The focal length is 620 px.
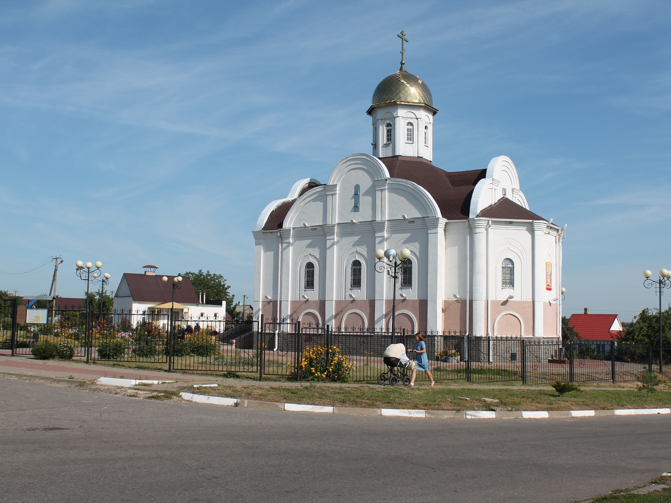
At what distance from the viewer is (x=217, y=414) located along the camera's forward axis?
36.0ft

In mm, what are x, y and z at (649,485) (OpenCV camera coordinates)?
(3485, 2600, 6769)

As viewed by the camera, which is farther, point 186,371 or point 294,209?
point 294,209

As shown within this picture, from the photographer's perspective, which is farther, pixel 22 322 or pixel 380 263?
pixel 380 263

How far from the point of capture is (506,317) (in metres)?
28.6

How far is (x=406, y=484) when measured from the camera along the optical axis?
6639 mm

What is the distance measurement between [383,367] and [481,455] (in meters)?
12.5

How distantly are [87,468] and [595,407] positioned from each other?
11381mm

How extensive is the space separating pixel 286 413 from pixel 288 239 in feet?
74.2

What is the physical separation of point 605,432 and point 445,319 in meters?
18.7

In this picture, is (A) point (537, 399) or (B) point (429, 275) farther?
(B) point (429, 275)

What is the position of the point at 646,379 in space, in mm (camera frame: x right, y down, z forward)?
(8788, 3614, 17264)

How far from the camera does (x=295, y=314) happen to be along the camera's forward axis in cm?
3355

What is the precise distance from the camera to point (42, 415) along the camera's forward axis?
10.0 m

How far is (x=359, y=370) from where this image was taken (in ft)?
65.5

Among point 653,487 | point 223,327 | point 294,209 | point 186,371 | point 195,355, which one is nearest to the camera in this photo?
point 653,487

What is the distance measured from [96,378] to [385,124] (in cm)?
2461

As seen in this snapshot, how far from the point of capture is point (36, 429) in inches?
346

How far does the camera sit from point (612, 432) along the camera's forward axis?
1085 cm

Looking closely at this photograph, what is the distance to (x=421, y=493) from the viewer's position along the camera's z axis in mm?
6298

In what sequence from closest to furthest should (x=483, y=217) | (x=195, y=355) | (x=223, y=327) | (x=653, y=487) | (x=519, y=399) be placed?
(x=653, y=487) → (x=519, y=399) → (x=195, y=355) → (x=483, y=217) → (x=223, y=327)

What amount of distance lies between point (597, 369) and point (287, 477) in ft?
57.2

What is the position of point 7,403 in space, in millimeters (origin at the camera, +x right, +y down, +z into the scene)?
(-5798, 2697, 11015)
